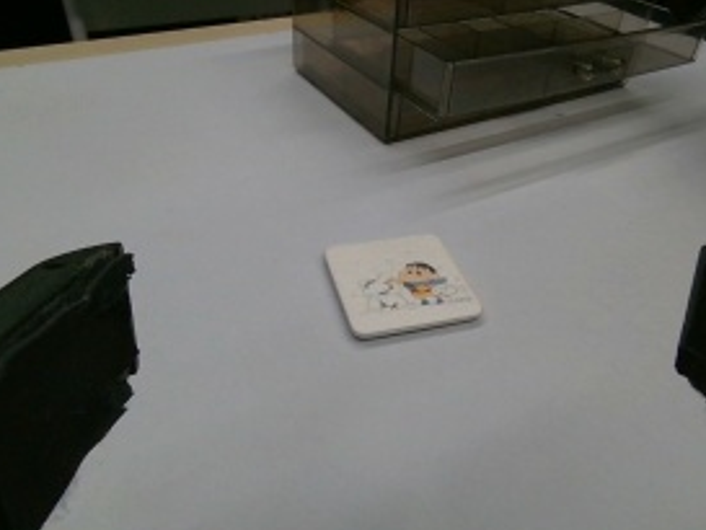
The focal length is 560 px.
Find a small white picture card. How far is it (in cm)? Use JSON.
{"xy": [402, 285], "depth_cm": 24.7}
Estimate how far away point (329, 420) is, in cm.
19.9
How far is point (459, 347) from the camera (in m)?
0.228
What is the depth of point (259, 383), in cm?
20.9
